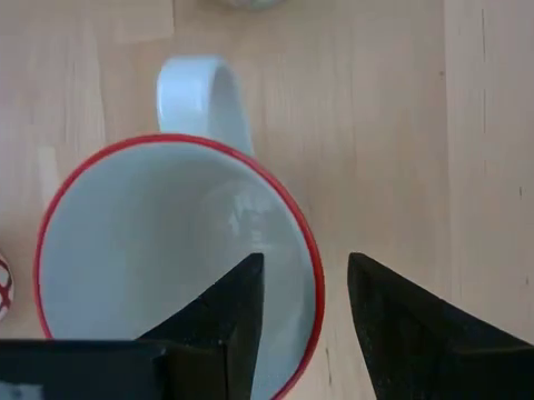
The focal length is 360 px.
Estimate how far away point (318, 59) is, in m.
0.193
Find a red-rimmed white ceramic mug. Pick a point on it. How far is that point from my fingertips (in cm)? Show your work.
Where the fingertips would meet: at (304, 267), depth ≈ 11.0 cm
Red-rimmed white ceramic mug: at (130, 271), depth ≈ 13.6 cm
Forward = object depth - fingertip depth = 13.6 - 11.0 = 2.6 cm
Right of the fingertips ≈ -6.3 cm
Down from the fingertips ≈ 0.6 cm
Total distance = sqrt(forward^2 + right^2 + down^2) = sqrt(2.6^2 + (-6.3)^2 + 0.6^2) = 6.8 cm
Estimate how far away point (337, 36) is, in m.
0.191
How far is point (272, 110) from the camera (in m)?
0.199
